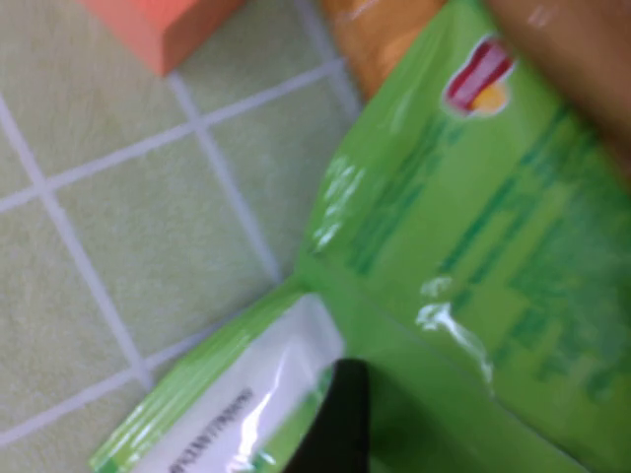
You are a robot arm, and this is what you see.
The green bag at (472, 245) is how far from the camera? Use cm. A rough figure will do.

11 cm.

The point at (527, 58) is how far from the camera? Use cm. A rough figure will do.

12 cm.

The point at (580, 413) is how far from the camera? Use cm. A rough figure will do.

11 cm.

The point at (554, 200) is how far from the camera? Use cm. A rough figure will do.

12 cm.

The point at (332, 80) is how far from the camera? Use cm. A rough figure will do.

16 cm.

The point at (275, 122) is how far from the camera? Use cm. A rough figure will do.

15 cm.

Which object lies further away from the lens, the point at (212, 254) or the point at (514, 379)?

The point at (212, 254).

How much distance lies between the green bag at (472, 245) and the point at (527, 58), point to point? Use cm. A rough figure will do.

4 cm.

